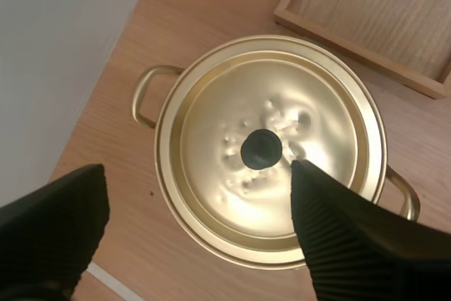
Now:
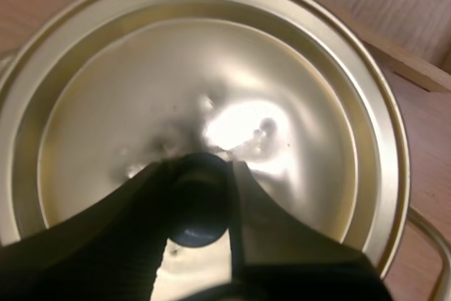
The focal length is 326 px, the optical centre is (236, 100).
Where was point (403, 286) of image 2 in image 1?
hidden
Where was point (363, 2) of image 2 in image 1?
[373, 34]
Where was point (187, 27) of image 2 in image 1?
[244, 52]
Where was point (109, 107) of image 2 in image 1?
[199, 100]
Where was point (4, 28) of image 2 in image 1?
[139, 60]
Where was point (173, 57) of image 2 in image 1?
[236, 70]
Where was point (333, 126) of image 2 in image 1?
[333, 111]
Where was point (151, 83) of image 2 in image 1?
[223, 85]
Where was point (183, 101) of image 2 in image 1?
[241, 96]
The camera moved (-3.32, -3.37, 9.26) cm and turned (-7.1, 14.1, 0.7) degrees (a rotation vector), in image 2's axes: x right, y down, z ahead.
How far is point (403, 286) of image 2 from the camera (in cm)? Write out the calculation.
Same point in image 1: hidden, so can't triangulate
Depth ≈ 23.0 cm
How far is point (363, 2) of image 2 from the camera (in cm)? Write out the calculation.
Same point in image 1: (373, 34)
Lens distortion: small
With the camera's turn undone = (373, 34) rotated by (7.1, -14.1, -0.7) degrees = (288, -5)
Shift in x = 288 - 363 = -75 px
Pixels from centre = 288 - 236 = 52 px
Depth = (focal length × move right - pixels from centre × move ahead) / shift = (326 × (-3.32) - 52 × 9.26) / (-75) = (-1082.32 - 481.52) / (-75) = -1563.84 / (-75) = 20.9 cm
